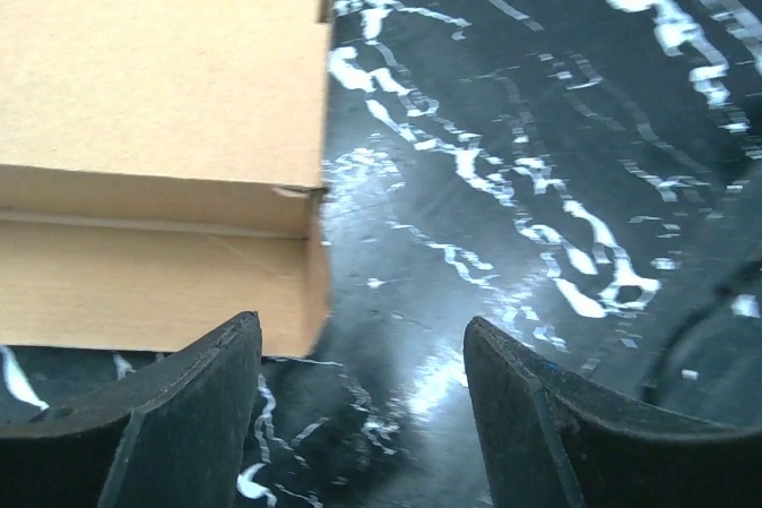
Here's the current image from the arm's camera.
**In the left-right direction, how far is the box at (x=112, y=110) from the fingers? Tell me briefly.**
Just about 8.0 centimeters left.

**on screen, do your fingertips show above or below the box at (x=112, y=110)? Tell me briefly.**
In the frame, the fingertips are below the box at (x=112, y=110).

